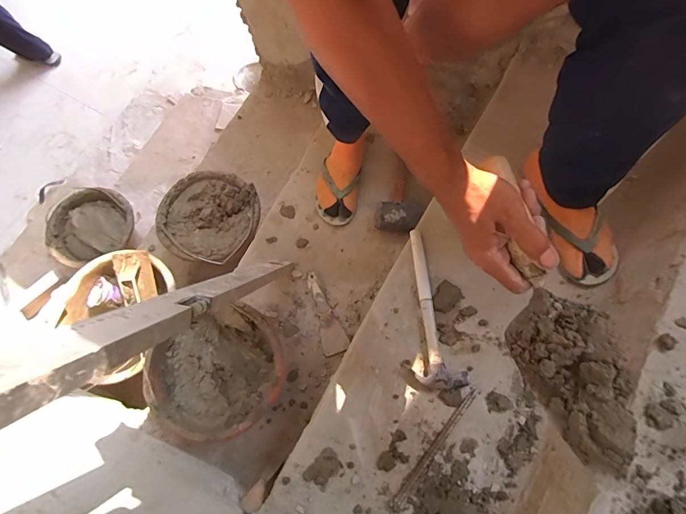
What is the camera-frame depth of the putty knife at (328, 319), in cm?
84.1
